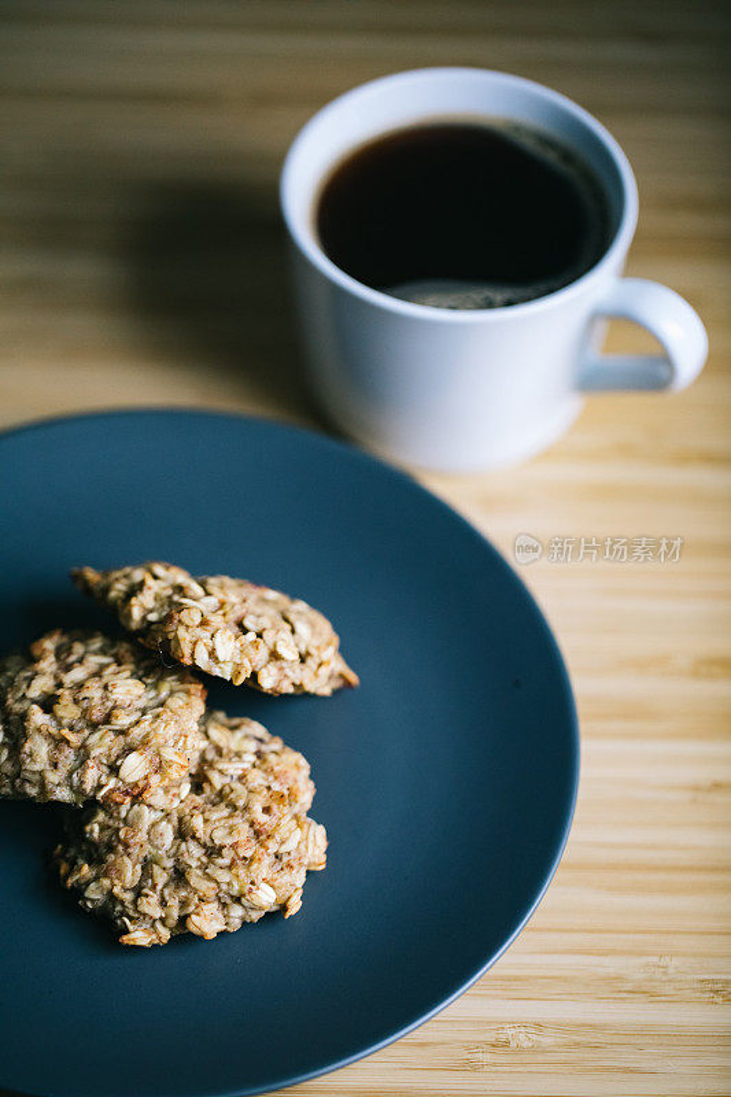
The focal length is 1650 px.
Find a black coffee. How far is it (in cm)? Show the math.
Position in the image: (464, 214)
Endpoints: (316, 211), (609, 220)
Apparent size = sqrt((609 - 316)^2 + (220 - 211)^2) = 293 px
Real size: about 7.4 cm
Distance from the camera = focal length * real size / apparent size = 1650 * 7.4 / 293 = 41.7 cm
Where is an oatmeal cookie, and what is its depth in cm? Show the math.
Position in the image: (224, 625)
Endpoints: (73, 573), (355, 675)
Apparent size = sqrt((355 - 73)^2 + (675 - 573)^2) = 300 px
Real size: about 6.5 cm
Distance from the camera = focal length * real size / apparent size = 1650 * 6.5 / 300 = 35.8 cm
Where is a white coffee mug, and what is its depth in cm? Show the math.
Position in the image: (483, 348)
Endpoints: (327, 106), (569, 423)
Apparent size = sqrt((569 - 327)^2 + (423 - 106)^2) = 399 px
Real size: about 9.8 cm
Distance from the camera = focal length * real size / apparent size = 1650 * 9.8 / 399 = 40.5 cm
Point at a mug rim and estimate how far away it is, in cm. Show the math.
Position in the image: (464, 313)
Endpoints: (280, 203), (637, 203)
Apparent size = 637 - 280 = 357 px
Real size: about 8.4 cm
Distance from the camera = focal length * real size / apparent size = 1650 * 8.4 / 357 = 38.8 cm
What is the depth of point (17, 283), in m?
0.468
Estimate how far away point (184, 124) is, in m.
0.503
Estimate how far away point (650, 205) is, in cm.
49.0
